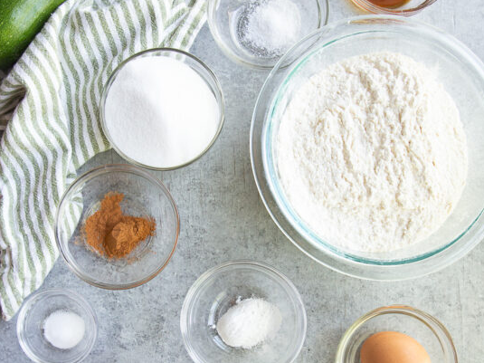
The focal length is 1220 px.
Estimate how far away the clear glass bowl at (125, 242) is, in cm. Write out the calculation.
Edges: (117, 163), (117, 290)
Physical size ≈ 10.4 cm
Apparent size = 290 − 163 = 127 px
Depth = focal length × physical size / apparent size = 1220 × 10.4 / 127 = 99.9 cm
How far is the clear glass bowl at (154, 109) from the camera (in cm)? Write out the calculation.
Edges: (101, 110), (223, 109)
Physical size ≈ 9.9 cm
Apparent size = √((223 − 101)² + (110 − 109)²) = 122 px
Depth = focal length × physical size / apparent size = 1220 × 9.9 / 122 = 99.0 cm
